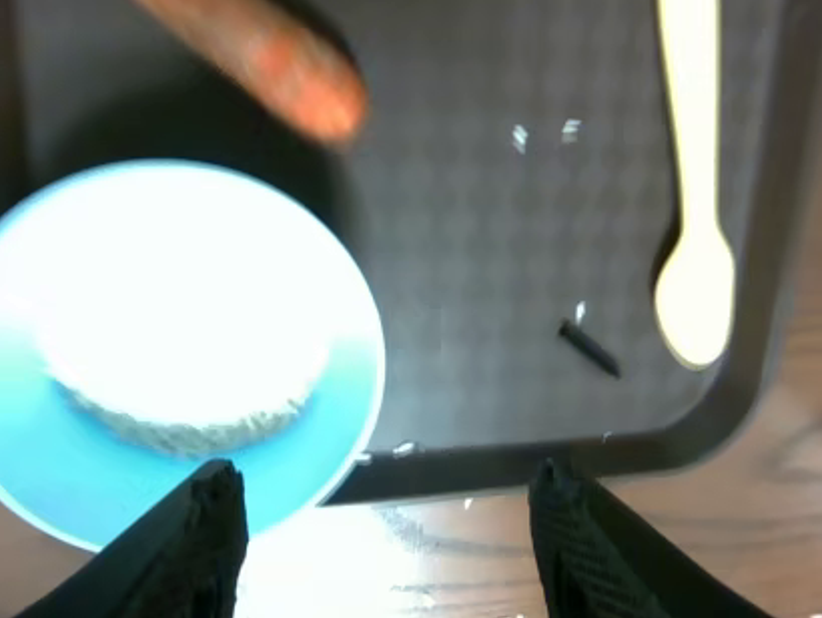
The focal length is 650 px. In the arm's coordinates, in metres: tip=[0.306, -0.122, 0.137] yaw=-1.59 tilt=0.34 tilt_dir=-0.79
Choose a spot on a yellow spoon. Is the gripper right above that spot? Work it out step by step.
Yellow spoon: at (694, 279)
Spot straight below the gripper: (287, 283)
Error right in the picture ≈ 0.163 m
Error up in the picture ≈ -0.008 m
Picture right, in the arm's axes = (cos(yaw), sin(yaw)) = (cos(-1.59), sin(-1.59)) = (-0.019, -1.000)
Picture up, in the arm's axes = (-sin(yaw), cos(yaw)) = (1.000, -0.019)
Move = error right × picture right + error up × picture up = 0.163 × (-0.019, -1.000) + (-0.008) × (1.000, -0.019) = (-0.011, -0.163) m
Goal = tip + move = (0.306, -0.122) + (-0.011, -0.163) = (0.295, -0.285) m
Length of the move = √((-0.011)² + (-0.163)²) = 0.163 m
Lined up (within 0.02 m)? 0.163 ≥ 0.02, so no
